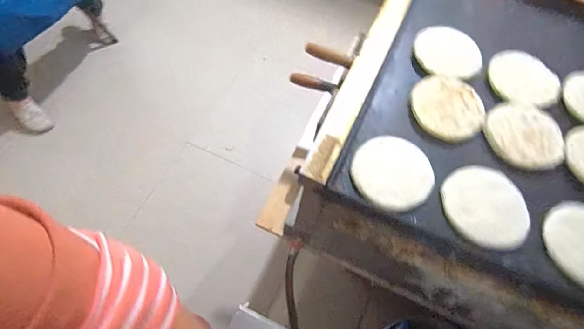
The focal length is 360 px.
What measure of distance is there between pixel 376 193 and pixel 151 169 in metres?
1.176

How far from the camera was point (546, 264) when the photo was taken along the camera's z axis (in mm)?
524

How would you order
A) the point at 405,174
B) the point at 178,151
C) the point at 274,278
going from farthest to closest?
the point at 178,151 > the point at 274,278 > the point at 405,174

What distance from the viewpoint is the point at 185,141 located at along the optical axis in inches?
60.80

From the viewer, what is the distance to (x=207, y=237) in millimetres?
1359

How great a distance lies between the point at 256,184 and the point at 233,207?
12.7cm

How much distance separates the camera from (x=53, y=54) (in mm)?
1624

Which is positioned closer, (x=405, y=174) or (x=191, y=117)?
(x=405, y=174)

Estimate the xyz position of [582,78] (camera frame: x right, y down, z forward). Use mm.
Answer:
(538, -158, 664)

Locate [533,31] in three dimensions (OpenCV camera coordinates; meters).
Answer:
(0.553, -0.304, 0.822)

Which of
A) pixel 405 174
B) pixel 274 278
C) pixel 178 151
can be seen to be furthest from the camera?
pixel 178 151

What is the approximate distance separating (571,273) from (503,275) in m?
0.091

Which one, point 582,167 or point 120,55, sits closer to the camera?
point 582,167

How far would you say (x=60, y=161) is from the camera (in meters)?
1.432

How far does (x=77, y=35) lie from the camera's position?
5.401 ft

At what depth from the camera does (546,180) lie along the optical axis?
58.1cm

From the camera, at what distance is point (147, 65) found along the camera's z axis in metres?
1.684

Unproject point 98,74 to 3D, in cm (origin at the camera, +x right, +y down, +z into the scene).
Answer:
(-87.1, -40.3, 161.2)

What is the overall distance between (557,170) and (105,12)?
1.781m

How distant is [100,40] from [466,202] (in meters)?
1.712

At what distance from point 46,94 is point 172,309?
160.0 centimetres

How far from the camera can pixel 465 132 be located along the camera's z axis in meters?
0.604

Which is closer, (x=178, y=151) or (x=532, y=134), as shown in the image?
(x=532, y=134)
